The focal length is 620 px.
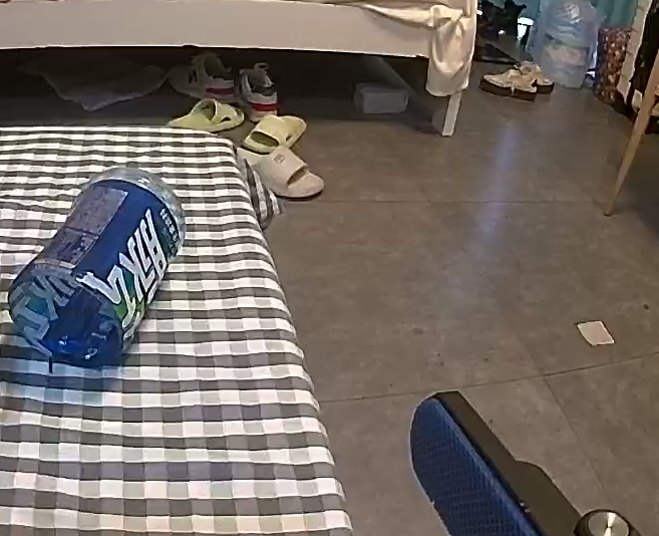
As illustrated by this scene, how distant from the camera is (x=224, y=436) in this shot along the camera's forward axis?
0.298 meters

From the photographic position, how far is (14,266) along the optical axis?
0.358 m

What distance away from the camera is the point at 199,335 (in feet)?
1.145

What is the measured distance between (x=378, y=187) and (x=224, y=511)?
1.374m

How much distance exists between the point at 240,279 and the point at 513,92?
228.4 centimetres

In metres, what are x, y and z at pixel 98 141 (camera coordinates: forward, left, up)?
(0.511, 0.202, 0.112)

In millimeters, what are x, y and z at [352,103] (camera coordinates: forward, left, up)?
(1987, -88, 529)

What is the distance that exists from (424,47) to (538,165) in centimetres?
53.5

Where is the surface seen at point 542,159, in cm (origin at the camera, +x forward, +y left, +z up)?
(194.5, -71.7, 33.4)

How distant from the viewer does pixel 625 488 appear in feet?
3.108

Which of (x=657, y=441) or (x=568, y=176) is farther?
(x=568, y=176)

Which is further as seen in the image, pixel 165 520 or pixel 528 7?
pixel 528 7

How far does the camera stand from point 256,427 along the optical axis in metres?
0.305

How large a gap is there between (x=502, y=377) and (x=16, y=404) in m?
0.974

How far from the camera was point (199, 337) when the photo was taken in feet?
1.140

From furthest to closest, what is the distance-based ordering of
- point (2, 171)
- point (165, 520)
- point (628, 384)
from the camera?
point (628, 384) → point (2, 171) → point (165, 520)

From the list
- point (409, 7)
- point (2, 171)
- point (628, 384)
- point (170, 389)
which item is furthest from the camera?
point (409, 7)

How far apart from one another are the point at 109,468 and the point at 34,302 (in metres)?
0.092

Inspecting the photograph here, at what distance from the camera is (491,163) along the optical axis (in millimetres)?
1846

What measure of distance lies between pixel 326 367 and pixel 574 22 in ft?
7.535

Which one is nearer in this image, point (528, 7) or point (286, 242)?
point (286, 242)

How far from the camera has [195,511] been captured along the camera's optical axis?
0.853 feet

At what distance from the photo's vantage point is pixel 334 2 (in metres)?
1.568
